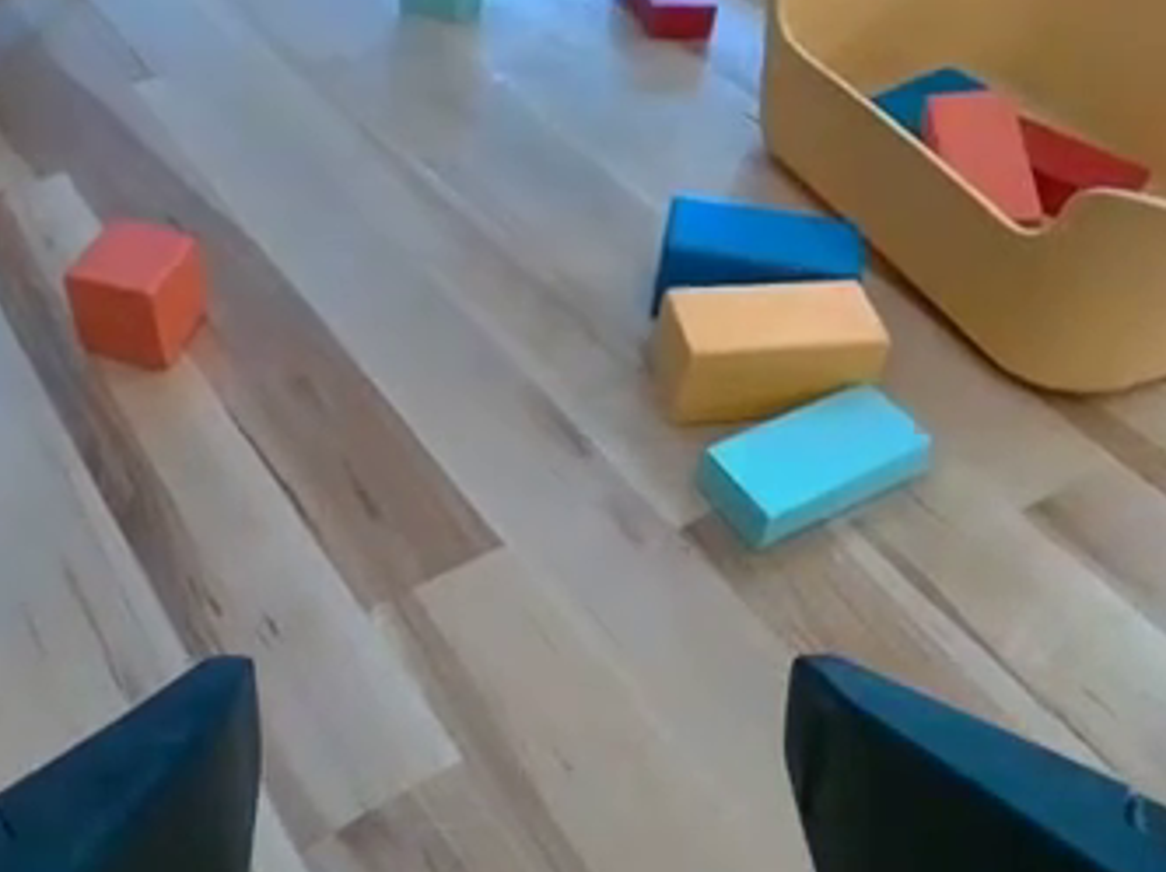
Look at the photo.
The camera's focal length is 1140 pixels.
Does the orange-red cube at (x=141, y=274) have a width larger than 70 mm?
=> no
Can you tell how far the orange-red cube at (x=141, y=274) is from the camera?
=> 333 mm
